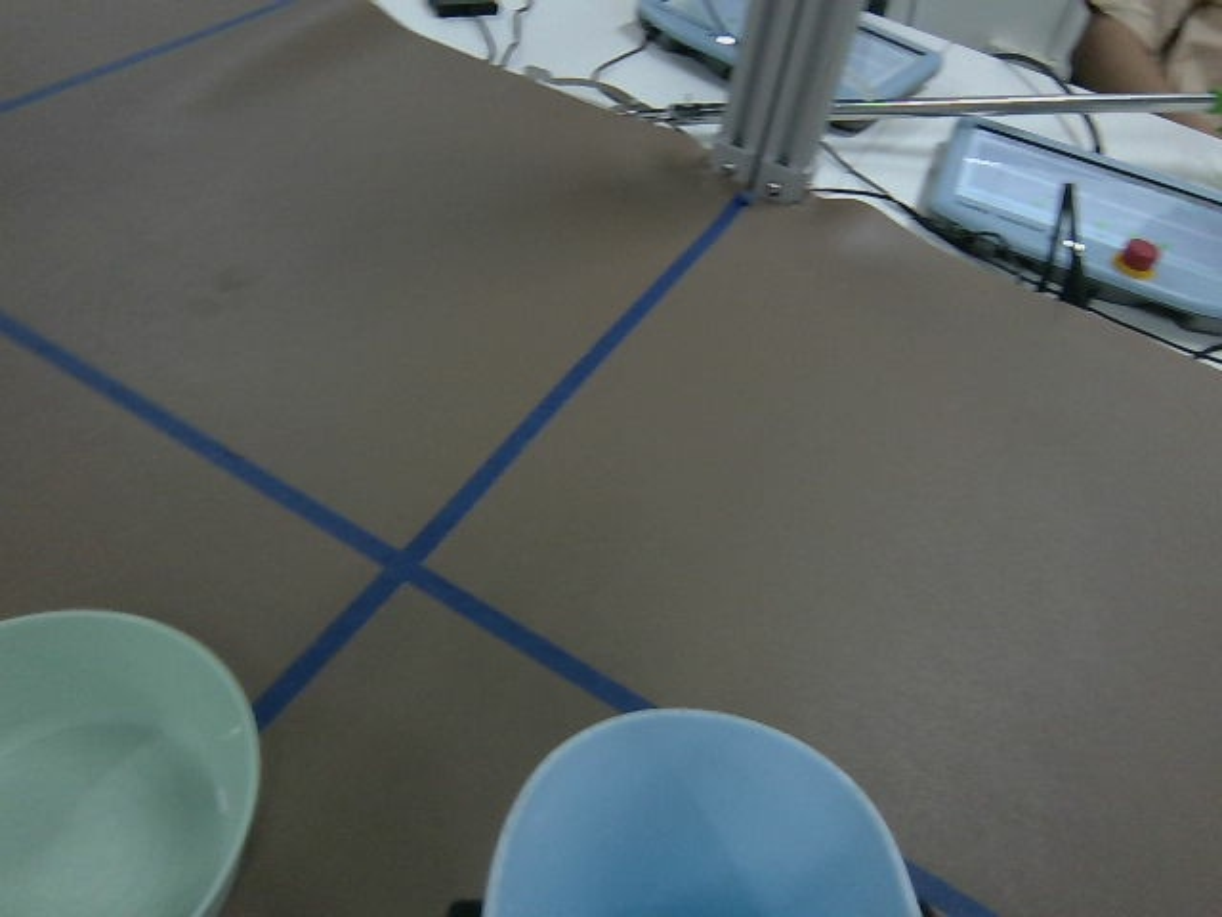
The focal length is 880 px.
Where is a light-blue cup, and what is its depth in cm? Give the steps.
Location: (669, 812)
Opposite edges: (510, 813), (877, 813)
Size in pixels = 877 - 510 = 367 px
Actual size ~ 6.7 cm
Depth = focal length * actual size / size in pixels = 880 * 6.7 / 367 = 16.1 cm
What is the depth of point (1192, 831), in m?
0.326
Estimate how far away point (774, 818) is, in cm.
17.2
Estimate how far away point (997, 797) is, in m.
0.325
